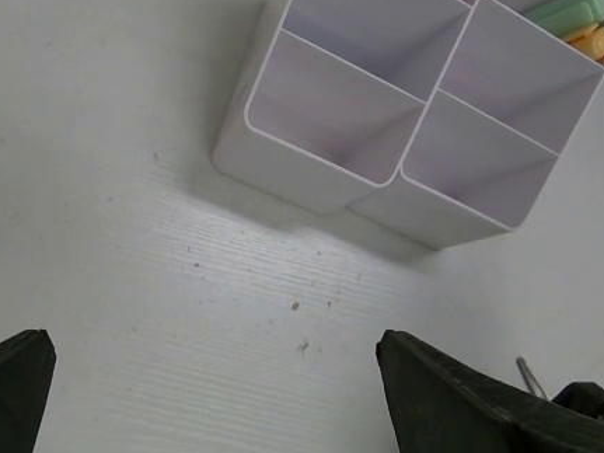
- What's the approach-axis offset to the white organizer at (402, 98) from the fingertips (mm)? Digits only.
= 186
- State whether the white organizer appears left or right of the gripper.
= right
